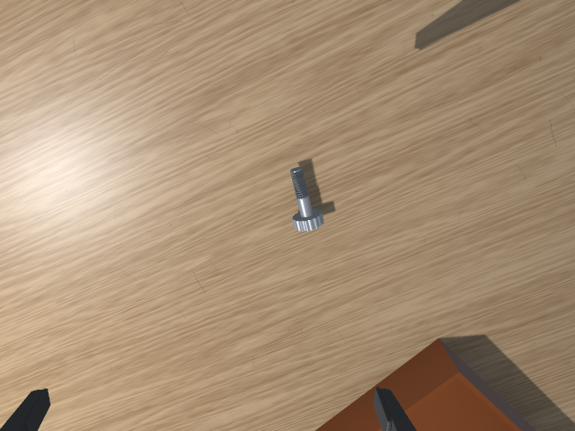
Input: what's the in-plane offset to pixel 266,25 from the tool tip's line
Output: Right: 0.027 meters and up: 0.113 meters
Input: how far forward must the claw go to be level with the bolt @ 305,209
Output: 0.226 meters
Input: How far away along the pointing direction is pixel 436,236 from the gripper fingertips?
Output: 0.241 meters
